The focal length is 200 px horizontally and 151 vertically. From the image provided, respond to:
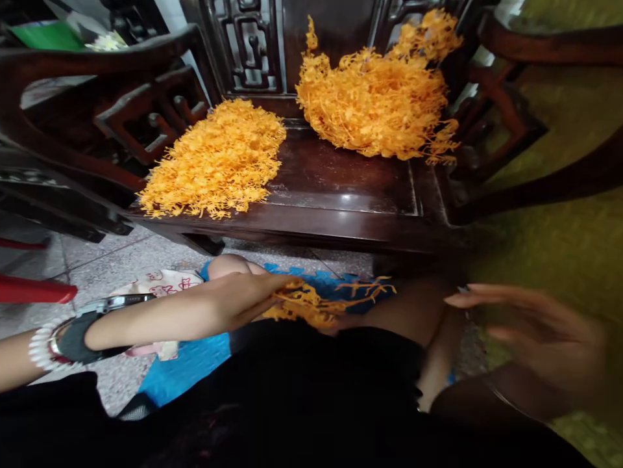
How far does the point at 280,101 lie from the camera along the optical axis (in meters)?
0.545

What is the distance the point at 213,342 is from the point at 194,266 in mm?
297

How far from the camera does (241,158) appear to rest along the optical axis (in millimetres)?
374

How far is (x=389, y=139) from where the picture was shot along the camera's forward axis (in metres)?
0.411

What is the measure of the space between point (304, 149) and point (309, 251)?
404 millimetres

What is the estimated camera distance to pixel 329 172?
0.442m

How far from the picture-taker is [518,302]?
0.178 meters

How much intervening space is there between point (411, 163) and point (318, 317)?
0.449 meters

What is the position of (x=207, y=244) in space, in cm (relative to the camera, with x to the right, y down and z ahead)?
(-31.4, 4.0, 59.5)

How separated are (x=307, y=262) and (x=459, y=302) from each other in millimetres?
500

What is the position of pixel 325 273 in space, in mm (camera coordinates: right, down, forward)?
(41, 160, 644)

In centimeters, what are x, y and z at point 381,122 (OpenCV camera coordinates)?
(13.5, -28.7, 40.5)

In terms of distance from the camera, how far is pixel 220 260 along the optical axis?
1.777ft

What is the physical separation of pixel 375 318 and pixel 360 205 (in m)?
0.354

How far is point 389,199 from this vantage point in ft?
1.305

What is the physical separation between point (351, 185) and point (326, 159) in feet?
0.382

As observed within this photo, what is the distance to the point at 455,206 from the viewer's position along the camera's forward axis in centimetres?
35.3

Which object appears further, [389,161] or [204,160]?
[389,161]

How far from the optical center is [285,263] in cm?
66.2
